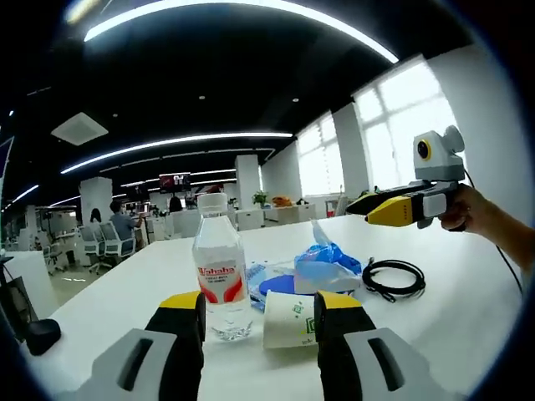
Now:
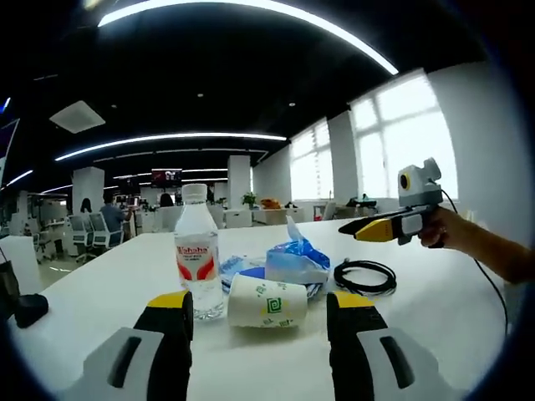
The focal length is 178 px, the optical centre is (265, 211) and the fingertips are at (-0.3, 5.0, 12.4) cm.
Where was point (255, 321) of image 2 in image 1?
[293, 342]
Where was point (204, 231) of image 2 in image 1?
[225, 244]
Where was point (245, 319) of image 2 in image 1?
[282, 341]
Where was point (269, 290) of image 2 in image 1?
[307, 308]
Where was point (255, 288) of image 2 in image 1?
[292, 308]
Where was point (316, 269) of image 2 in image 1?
[348, 275]
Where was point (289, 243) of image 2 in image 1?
[316, 248]
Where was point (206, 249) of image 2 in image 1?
[232, 268]
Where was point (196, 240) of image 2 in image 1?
[220, 258]
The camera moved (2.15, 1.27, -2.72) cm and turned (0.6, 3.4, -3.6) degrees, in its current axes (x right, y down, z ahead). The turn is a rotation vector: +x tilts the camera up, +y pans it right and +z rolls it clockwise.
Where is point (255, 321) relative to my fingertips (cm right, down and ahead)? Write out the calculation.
Same point in image 1: (293, 342)
Lens distortion: too large to triangulate
Depth by eye ≈ 16.2 cm
Right of the camera ≈ -1.0 cm
Down from the camera ≈ 11.6 cm
From the fingertips = (right, down, depth) - fingertips = (-1.0, 11.6, 16.2) - (-0.3, 5.0, 12.4) = (-0.7, 6.6, 3.8) cm
Between the fingers? no
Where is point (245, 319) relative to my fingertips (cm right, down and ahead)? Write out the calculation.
Same point in image 1: (282, 341)
Lens distortion: too large to triangulate
Depth by eye ≈ 16.0 cm
Right of the camera ≈ -2.1 cm
Down from the camera ≈ 11.3 cm
From the fingertips = (right, down, depth) - fingertips = (-2.1, 11.3, 16.0) - (-0.3, 5.0, 12.4) = (-1.8, 6.3, 3.6) cm
Between the fingers? no
